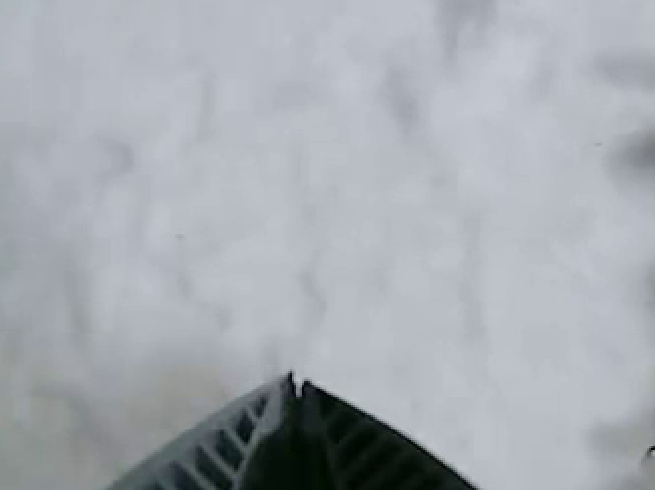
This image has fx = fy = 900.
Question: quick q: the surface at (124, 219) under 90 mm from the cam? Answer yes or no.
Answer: no

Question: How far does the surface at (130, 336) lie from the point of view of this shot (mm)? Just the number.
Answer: 146

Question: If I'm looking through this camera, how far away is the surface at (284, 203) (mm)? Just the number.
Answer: 147

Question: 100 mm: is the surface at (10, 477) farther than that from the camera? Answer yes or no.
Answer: yes

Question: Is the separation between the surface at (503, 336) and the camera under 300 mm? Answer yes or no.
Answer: yes

